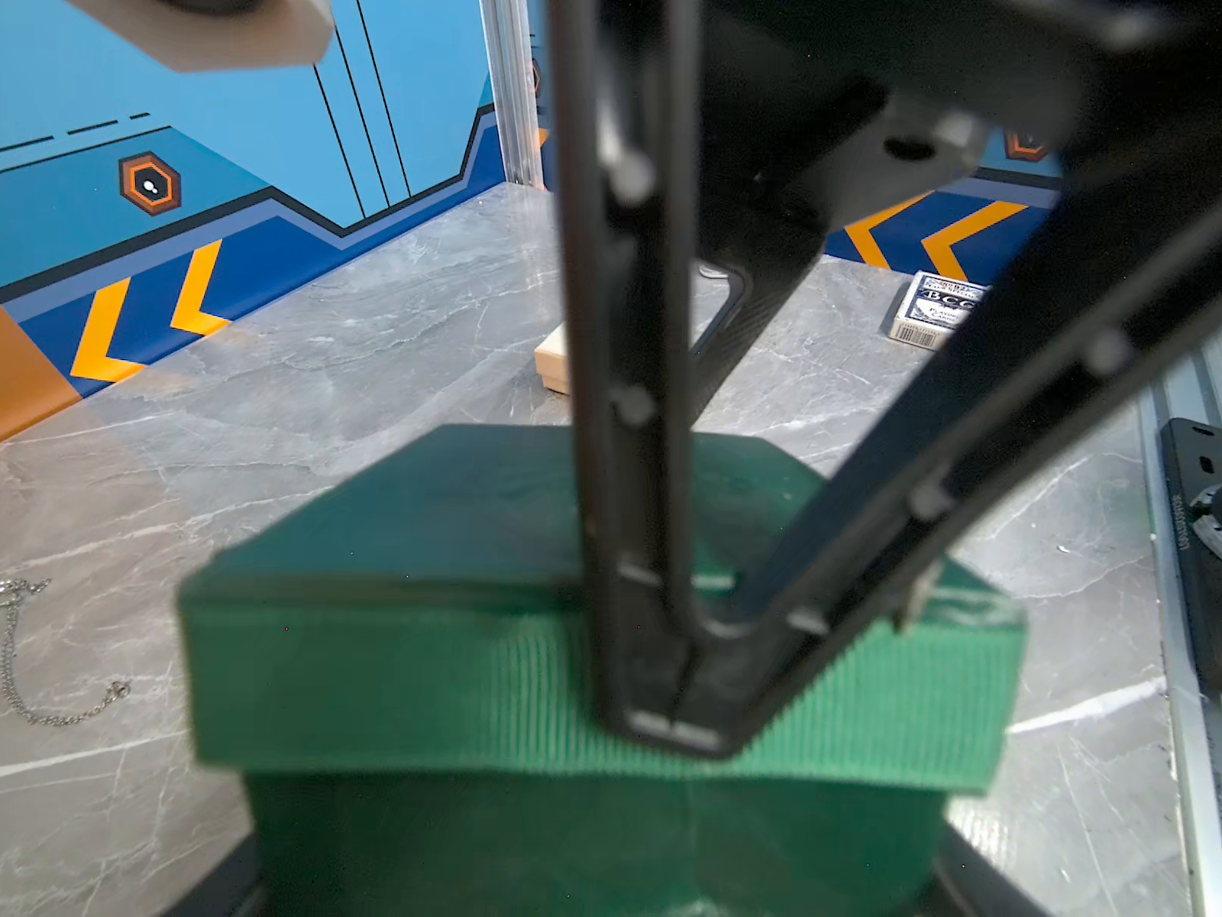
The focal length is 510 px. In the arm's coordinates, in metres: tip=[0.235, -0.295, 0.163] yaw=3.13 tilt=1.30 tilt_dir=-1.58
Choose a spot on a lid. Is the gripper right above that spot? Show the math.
Lid: pixel (443, 682)
Spot straight below the gripper: (605, 739)
Gap right in the picture ~ -0.016 m
Gap up in the picture ~ -0.013 m, after correcting for the viewing angle (in raw pixels, the point is above the landing spot)
Picture right, in the arm's axes = (cos(yaw), sin(yaw)) = (cos(3.13), sin(3.13)) = (-1.000, 0.012)
Picture up, in the arm's axes = (-sin(yaw), cos(yaw)) = (-0.012, -1.000)
Move = gap right * picture right + gap up * picture up = -0.016 * (-1.000, 0.012) + (-0.013) * (-0.012, -1.000) = (0.016, 0.013) m
Target = tip + move = (0.235, -0.295) + (0.016, 0.013) = (0.251, -0.282) m
Distance to move = sqrt(0.016**2 + 0.013**2) = 0.021 m
Lined up (within 0.02 m)? 0.021 >= 0.02, so no
